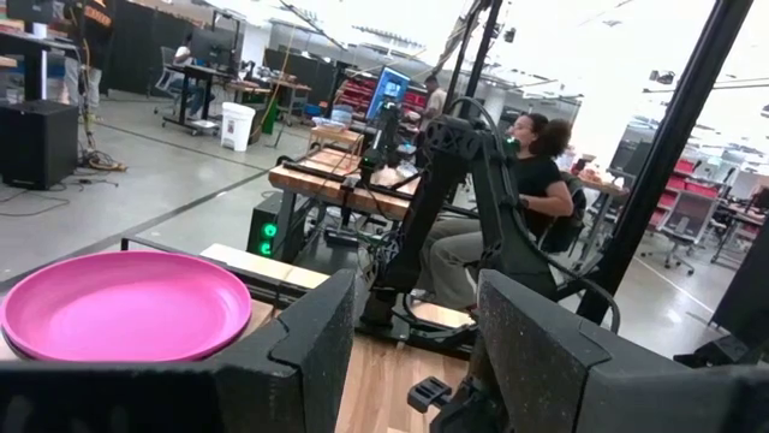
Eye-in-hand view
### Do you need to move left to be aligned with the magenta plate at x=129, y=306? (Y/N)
Y.

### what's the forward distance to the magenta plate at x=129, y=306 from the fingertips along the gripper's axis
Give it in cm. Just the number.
22.5

